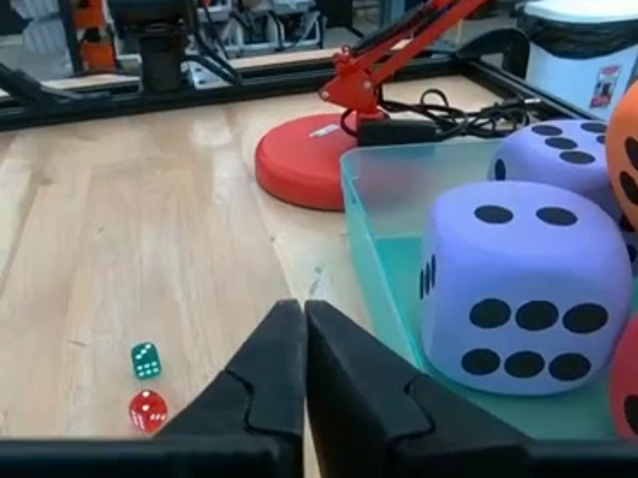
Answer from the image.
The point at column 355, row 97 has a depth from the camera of 467 mm.
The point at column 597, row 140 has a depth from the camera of 341 mm.
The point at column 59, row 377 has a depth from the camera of 292 mm.
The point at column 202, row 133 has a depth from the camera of 574 mm.
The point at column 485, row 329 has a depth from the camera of 259 mm.
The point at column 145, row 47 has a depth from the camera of 606 mm.
